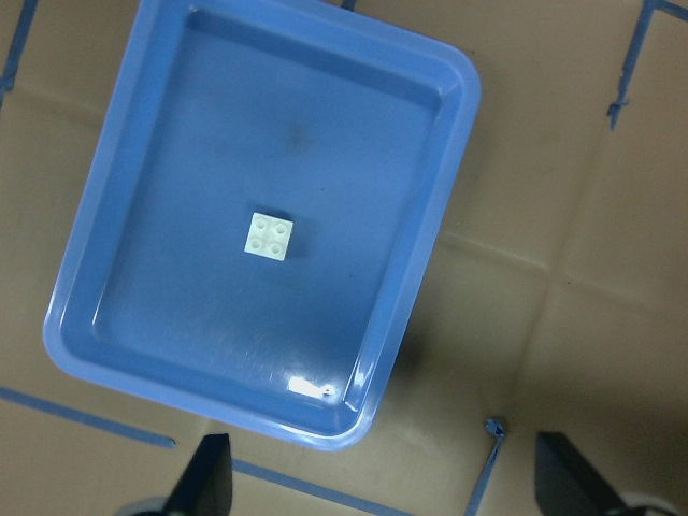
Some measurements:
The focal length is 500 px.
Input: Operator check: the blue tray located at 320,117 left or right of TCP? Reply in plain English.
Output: It's left for the blue tray located at 320,117.
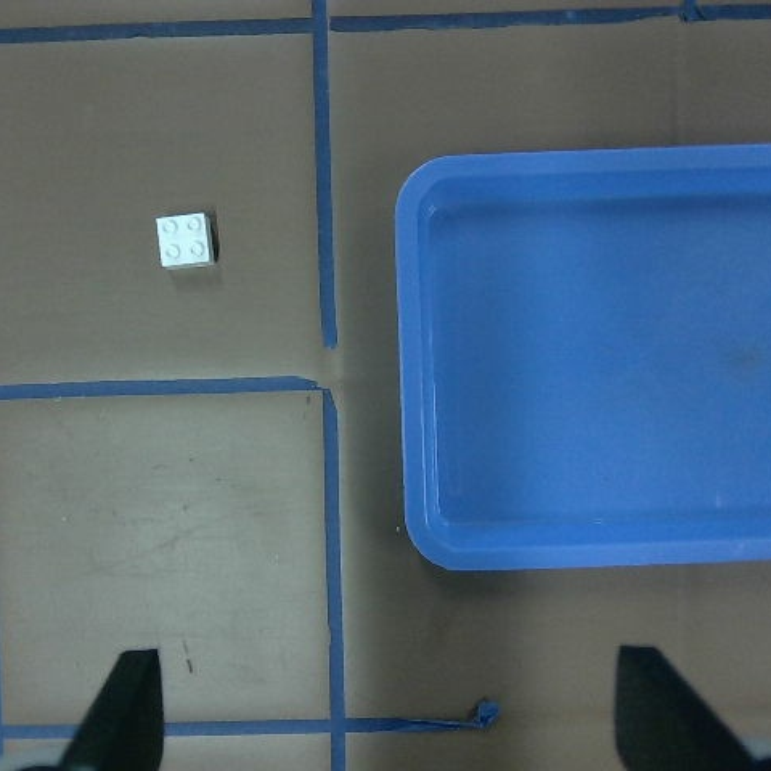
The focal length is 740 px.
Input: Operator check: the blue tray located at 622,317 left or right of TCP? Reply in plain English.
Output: It's right for the blue tray located at 622,317.
